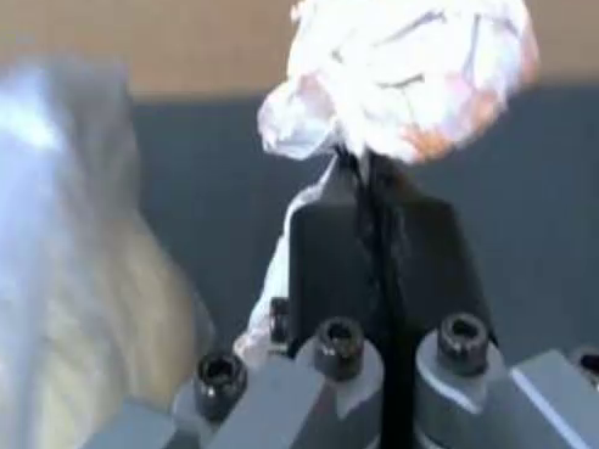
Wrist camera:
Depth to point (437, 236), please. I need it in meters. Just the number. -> 0.113
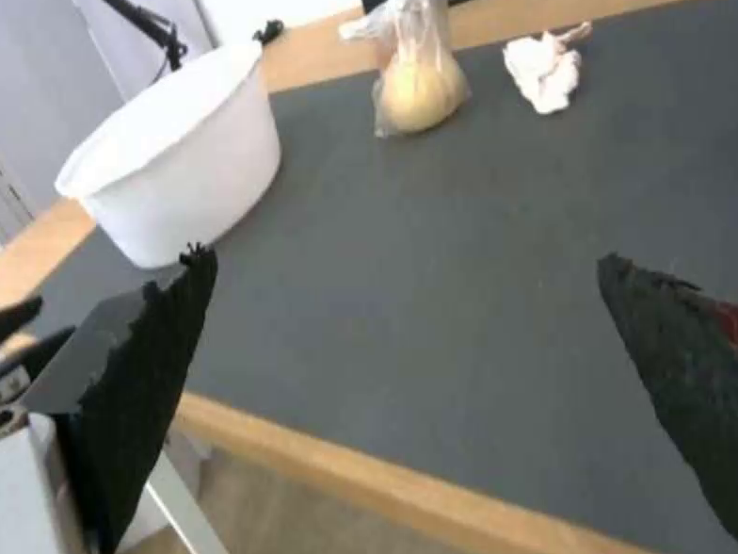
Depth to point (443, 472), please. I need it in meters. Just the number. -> 0.224
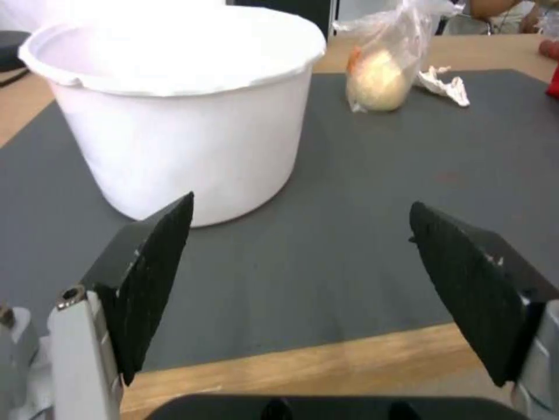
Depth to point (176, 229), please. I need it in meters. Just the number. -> 0.109
